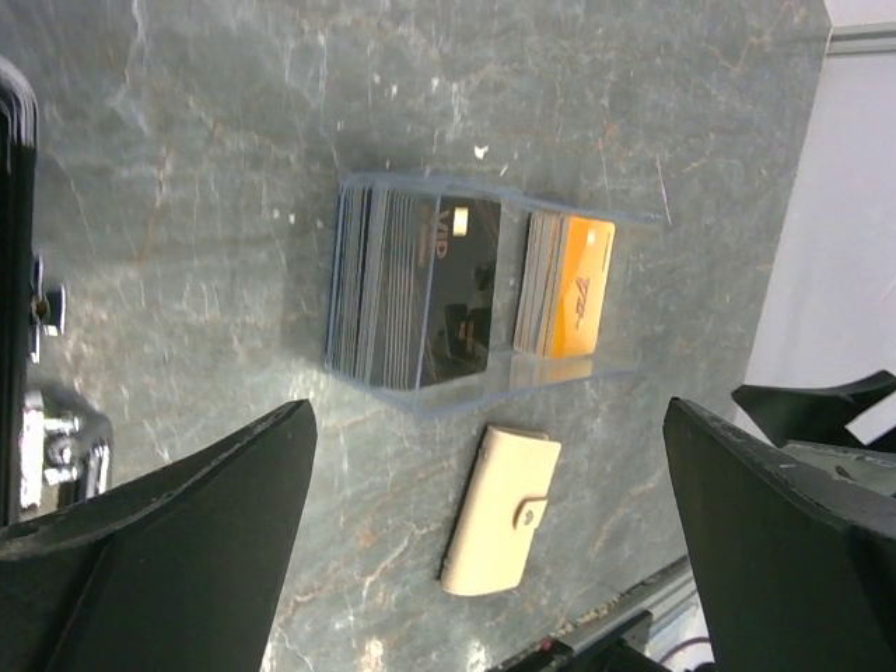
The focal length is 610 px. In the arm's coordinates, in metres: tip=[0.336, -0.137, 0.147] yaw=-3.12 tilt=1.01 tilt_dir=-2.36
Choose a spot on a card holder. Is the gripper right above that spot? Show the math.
Card holder: pixel (506, 503)
Where the gripper would land: (225, 327)
Error right in the picture ≈ 0.163 m
Error up in the picture ≈ -0.145 m
Picture right, in the arm's axes = (cos(yaw), sin(yaw)) = (cos(-3.12), sin(-3.12)) = (-1.000, -0.022)
Picture up, in the arm's axes = (-sin(yaw), cos(yaw)) = (0.022, -1.000)
Move = error right × picture right + error up × picture up = 0.163 × (-1.000, -0.022) + (-0.145) × (0.022, -1.000) = (-0.166, 0.141) m
New position = tip + move = (0.336, -0.137) + (-0.166, 0.141) = (0.170, 0.004) m
Distance to move = √((-0.166)² + 0.141²) = 0.218 m
Lined up (within 0.02 m)? 0.218 ≥ 0.02, so no
